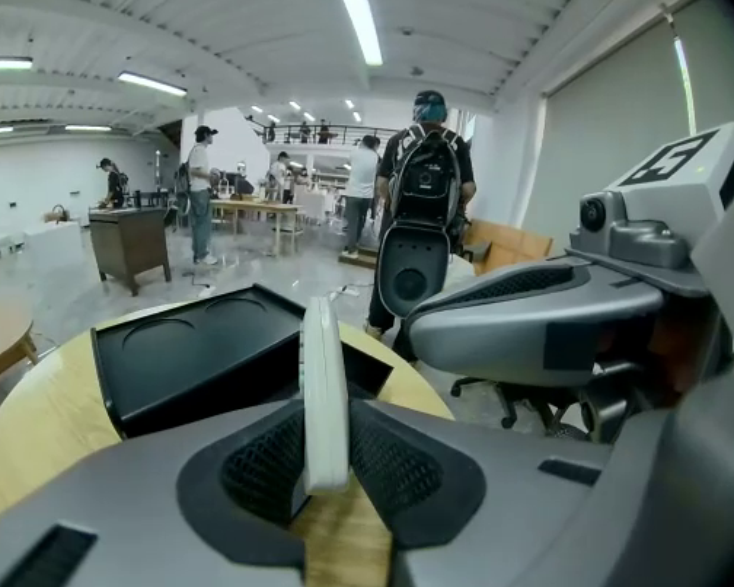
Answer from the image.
### Out of the black container at (207,353) and the remote at (322,388), which one is the farther away?
Probably the black container.

### what is distance of pixel (490,185) to the camera
Somewhere near 290.1 centimeters.

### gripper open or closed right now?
closed on an object

### Does the camera see pixel (367,357) at a greater distance than pixel (133,257)? Write 1 for yes and 0 for no.
0

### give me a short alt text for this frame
Gripper view over a round wooden table, people in a large room behind

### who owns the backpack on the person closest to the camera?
Can't tell who owns it from a photo.

